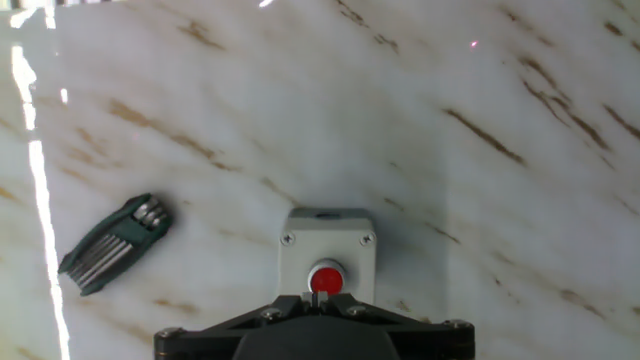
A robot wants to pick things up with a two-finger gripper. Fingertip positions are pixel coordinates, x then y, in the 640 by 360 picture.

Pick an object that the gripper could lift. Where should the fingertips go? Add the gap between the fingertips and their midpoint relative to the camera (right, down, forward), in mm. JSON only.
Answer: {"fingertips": [[94, 213], [147, 269]], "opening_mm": 69, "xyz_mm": [-185, 60, 417]}

